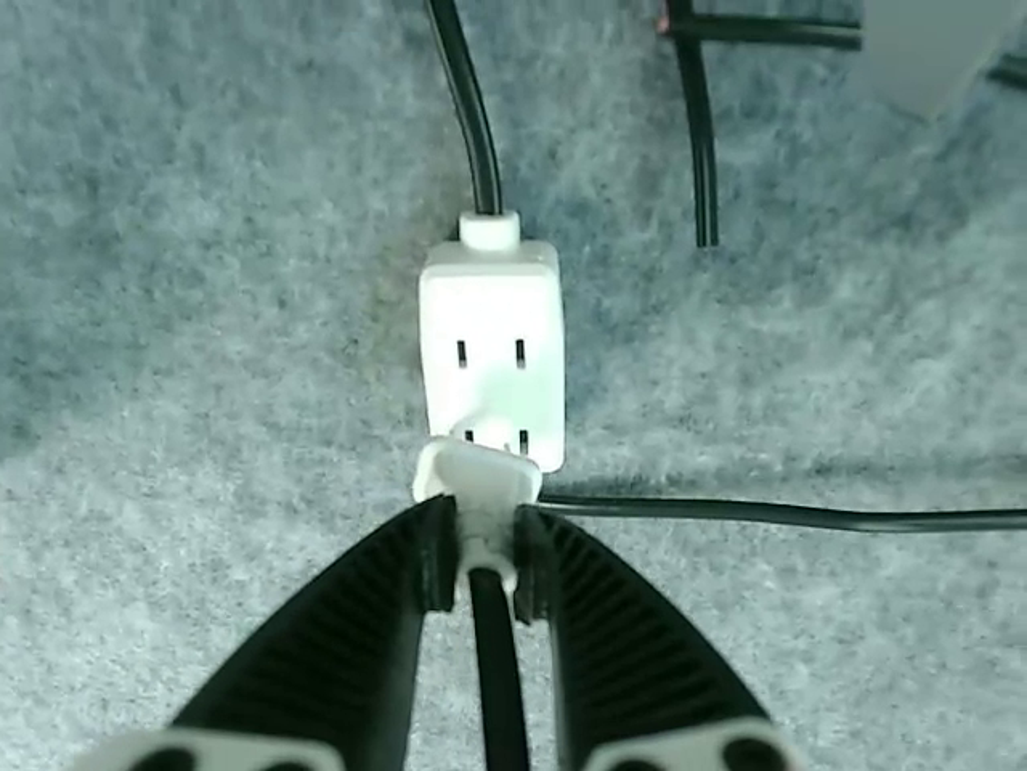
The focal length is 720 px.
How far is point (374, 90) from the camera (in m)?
0.144
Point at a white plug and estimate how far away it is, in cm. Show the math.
Location: (490, 285)
Endpoints: (421, 345), (563, 341)
Apparent size = √((563 - 421)² + (345 - 341)²) = 142 px
Actual size ≈ 2.9 cm
Depth = focal length · actual size / apparent size = 720 · 2.9 / 142 = 14.7 cm
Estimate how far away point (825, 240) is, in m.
0.151
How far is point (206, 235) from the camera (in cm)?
15.9
